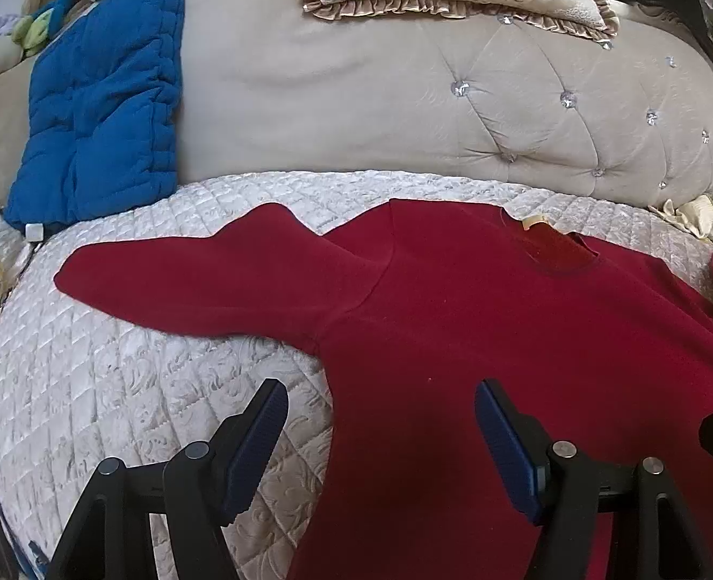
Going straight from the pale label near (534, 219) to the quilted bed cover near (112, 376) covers 16.5in.
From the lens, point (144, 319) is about 9.6in away.
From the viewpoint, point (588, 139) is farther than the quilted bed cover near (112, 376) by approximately 6.0in.
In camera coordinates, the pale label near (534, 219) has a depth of 12.0in.
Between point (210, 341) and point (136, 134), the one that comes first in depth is point (210, 341).
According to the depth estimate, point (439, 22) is 13.2in from the camera.
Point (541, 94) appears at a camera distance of 13.6in.
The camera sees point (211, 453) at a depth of 2.9in.
